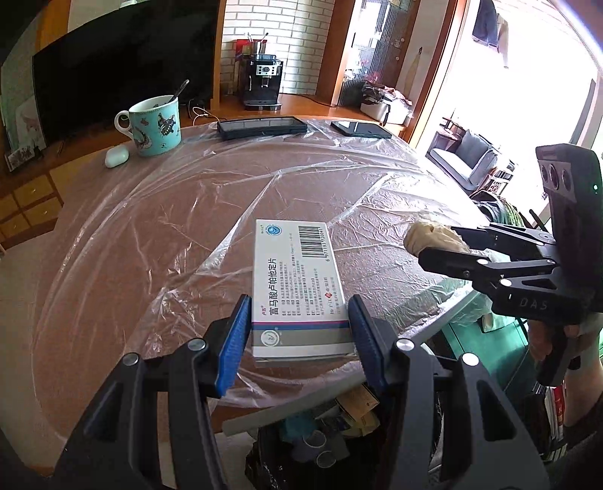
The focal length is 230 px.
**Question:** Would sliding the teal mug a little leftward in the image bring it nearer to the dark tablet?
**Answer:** no

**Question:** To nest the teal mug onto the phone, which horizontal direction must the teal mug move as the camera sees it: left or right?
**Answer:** right

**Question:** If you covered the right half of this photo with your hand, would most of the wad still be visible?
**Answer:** no

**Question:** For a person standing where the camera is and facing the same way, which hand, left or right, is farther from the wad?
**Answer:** left

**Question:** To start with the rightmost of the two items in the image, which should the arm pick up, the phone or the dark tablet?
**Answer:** the phone

